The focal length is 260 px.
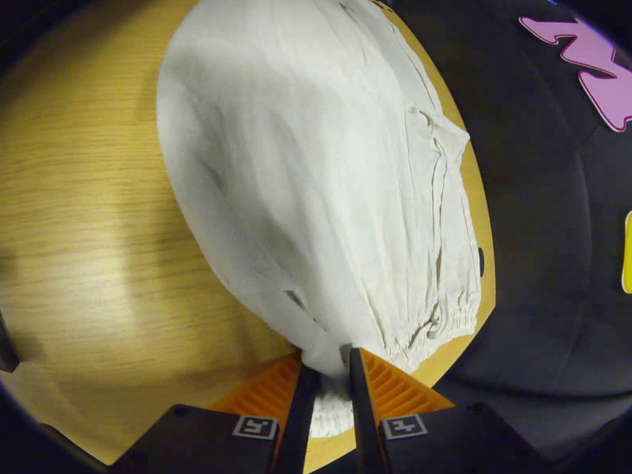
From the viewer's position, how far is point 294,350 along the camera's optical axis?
0.407 feet

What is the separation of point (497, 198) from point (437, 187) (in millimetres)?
346

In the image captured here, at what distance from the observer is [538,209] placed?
0.36 meters

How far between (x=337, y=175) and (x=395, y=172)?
7.2cm

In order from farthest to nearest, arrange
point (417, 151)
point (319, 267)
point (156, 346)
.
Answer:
point (417, 151) → point (319, 267) → point (156, 346)

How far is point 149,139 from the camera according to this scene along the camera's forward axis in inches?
3.50

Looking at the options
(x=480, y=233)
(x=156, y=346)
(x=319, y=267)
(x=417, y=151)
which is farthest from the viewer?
(x=480, y=233)

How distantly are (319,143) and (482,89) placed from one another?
571 millimetres

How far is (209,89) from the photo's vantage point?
9.9 cm

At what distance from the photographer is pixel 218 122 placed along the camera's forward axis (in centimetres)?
10.5

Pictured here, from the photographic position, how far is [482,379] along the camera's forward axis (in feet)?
1.46

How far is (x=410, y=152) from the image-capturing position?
219mm

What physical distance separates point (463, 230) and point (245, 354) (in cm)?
29.5

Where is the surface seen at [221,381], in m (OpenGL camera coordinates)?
(-0.045, -0.076, -0.095)

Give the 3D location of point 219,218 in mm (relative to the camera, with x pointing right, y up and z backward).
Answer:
(-43, 10, -107)

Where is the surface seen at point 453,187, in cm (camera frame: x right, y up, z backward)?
(17.5, 7.2, -28.3)

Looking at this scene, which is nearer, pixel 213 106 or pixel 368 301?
pixel 213 106

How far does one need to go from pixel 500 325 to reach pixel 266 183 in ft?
2.07

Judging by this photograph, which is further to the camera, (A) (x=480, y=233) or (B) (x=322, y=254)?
(A) (x=480, y=233)

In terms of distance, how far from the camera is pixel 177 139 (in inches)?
3.80

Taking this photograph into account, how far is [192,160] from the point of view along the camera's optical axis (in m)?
0.10

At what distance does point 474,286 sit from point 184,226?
1.068 feet

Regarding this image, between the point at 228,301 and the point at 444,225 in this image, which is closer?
the point at 228,301
